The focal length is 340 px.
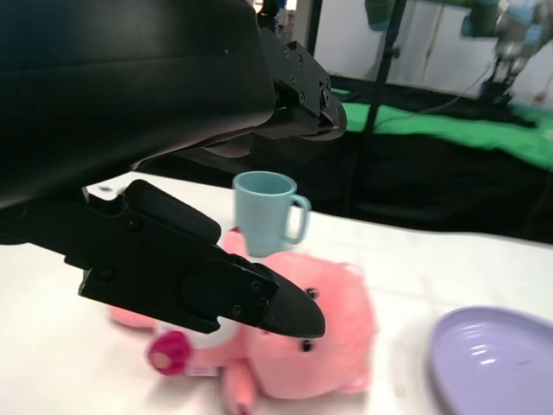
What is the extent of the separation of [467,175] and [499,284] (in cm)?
43.4

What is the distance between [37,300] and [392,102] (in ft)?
3.20

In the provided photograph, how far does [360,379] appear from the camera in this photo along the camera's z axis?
287mm

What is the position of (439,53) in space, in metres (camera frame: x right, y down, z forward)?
(0.751, -0.733, 1.613)

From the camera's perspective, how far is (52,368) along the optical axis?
287 mm

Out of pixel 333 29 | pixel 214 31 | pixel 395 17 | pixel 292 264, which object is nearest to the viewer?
pixel 214 31

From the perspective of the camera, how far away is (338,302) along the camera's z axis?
0.27 m

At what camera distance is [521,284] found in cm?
47.4

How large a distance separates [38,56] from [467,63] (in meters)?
1.89

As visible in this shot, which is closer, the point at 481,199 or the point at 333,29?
the point at 481,199

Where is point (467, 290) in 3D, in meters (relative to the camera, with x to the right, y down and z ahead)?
(0.248, 0.110, 0.451)

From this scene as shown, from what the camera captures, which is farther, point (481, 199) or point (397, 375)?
point (481, 199)

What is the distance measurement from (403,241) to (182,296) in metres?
0.50

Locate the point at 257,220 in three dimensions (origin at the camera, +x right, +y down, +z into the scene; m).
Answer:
(-0.030, 0.017, 0.449)

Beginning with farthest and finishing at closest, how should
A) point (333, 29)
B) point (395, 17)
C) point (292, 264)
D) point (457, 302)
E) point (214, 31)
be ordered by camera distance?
point (333, 29), point (395, 17), point (457, 302), point (292, 264), point (214, 31)

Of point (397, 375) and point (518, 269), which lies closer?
point (397, 375)

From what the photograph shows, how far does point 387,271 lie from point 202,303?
16.18 inches

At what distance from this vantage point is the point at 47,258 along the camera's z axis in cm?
40.9

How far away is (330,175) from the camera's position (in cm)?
89.1

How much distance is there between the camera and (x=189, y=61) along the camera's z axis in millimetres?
67

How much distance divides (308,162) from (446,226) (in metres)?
0.39

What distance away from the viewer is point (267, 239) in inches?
18.17

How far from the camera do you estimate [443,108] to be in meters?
1.05
